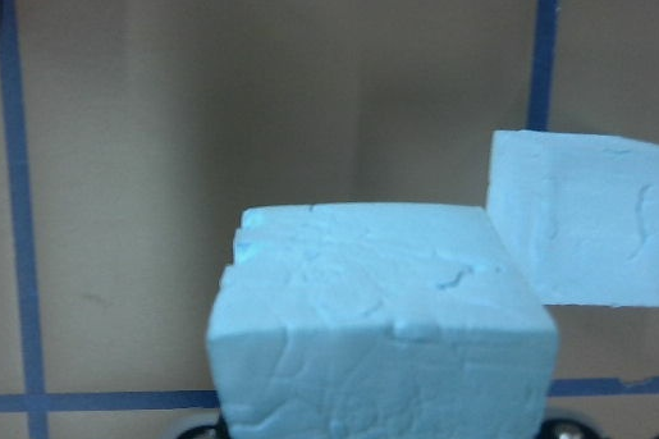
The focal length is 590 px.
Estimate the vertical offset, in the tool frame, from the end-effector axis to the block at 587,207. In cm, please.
3.4 up
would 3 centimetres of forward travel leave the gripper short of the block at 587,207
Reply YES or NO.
YES
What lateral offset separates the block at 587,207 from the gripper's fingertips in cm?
8.7 right
